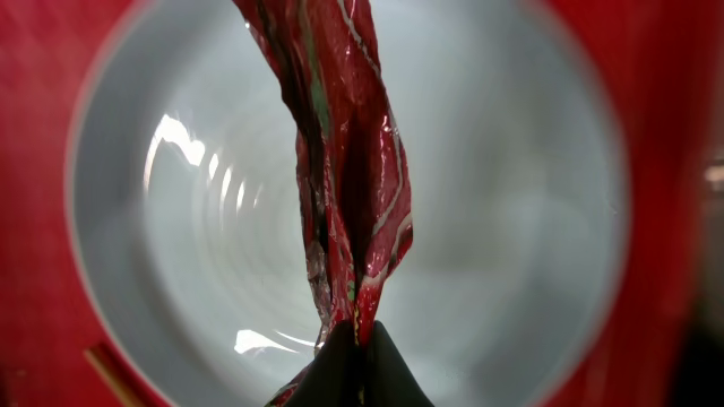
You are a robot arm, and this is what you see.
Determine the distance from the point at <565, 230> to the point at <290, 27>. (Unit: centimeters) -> 11.3
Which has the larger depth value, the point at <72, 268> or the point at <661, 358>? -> point at <72, 268>
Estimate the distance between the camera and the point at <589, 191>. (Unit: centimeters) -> 12.8
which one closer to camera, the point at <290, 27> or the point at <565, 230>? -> point at <290, 27>
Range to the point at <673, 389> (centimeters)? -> 13.5
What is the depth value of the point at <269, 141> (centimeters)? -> 13.6
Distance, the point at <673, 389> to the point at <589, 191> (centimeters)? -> 8.2
